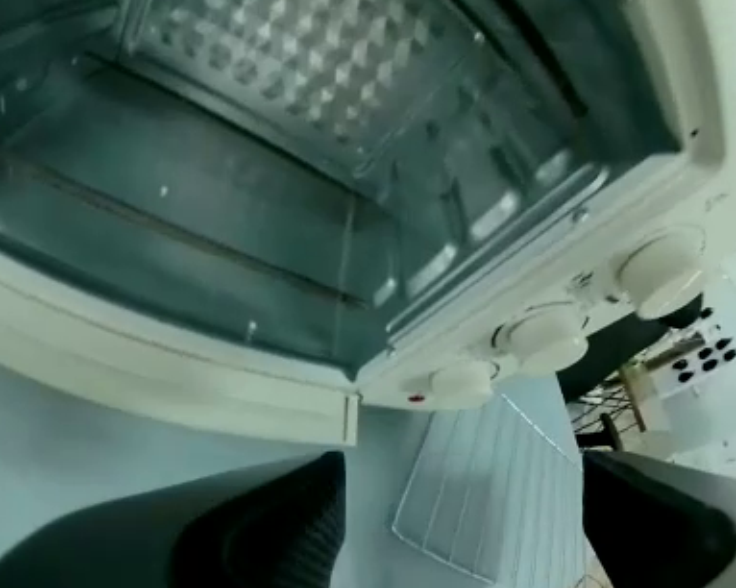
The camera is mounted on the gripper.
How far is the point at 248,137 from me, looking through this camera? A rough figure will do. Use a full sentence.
The distance from the camera to the point at 248,137 is 26 centimetres.
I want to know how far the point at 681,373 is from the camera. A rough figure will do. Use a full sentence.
The depth of the point at 681,373 is 237 centimetres.
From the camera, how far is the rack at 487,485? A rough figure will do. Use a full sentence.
In camera coordinates, the rack at 487,485 has a depth of 24 centimetres.
